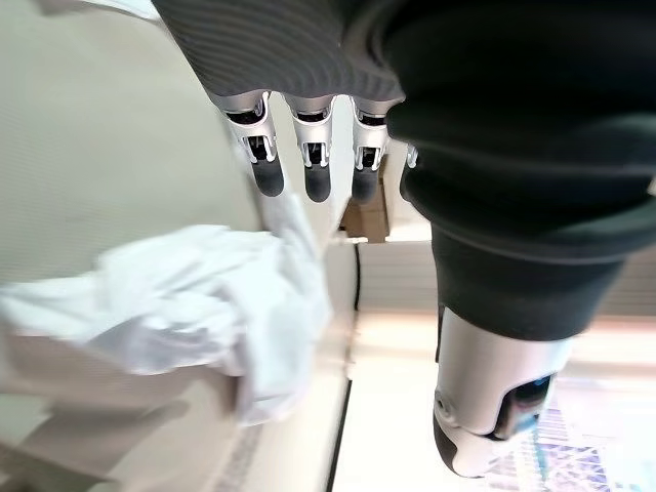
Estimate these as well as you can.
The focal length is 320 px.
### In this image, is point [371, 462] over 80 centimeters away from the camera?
yes

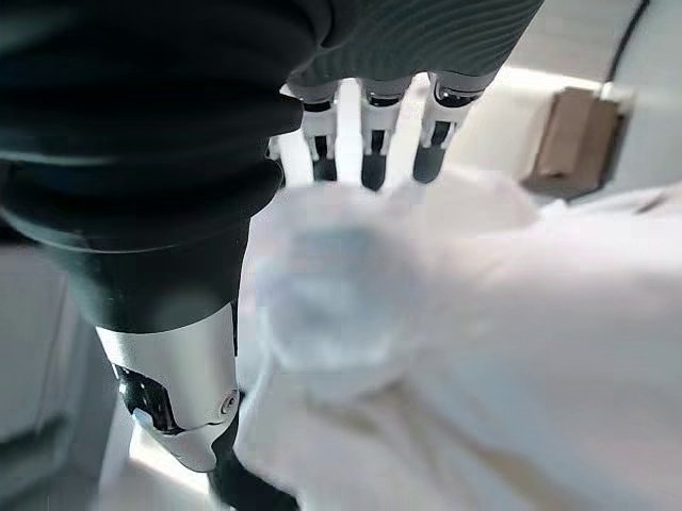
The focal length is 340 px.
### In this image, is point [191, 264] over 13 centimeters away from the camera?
no

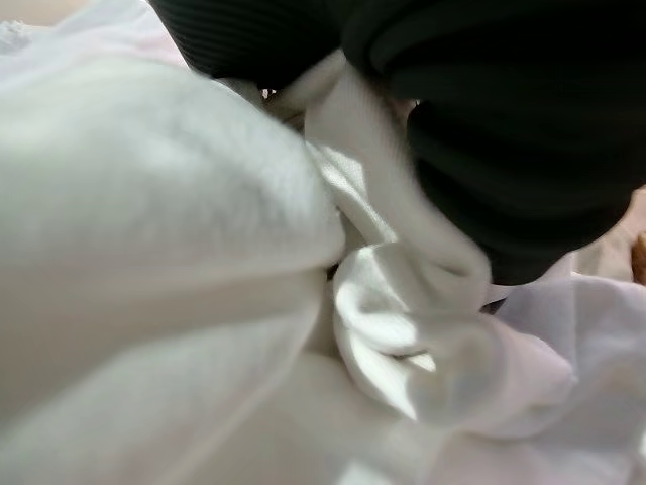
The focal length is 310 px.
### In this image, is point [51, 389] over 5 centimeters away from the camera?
yes

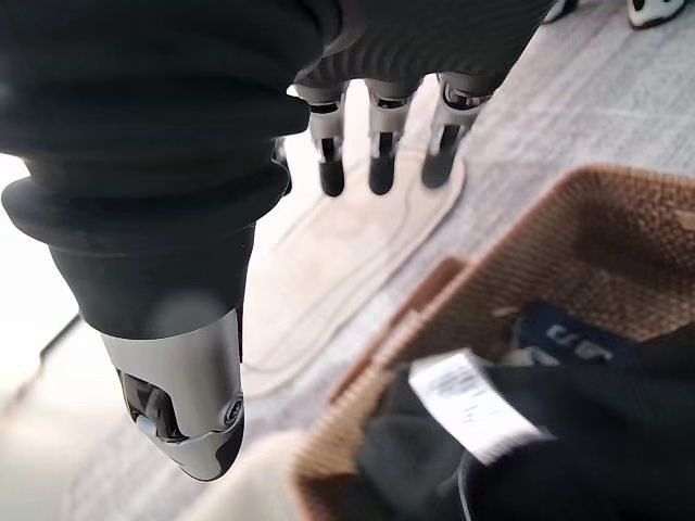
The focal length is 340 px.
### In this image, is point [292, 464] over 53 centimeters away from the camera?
no

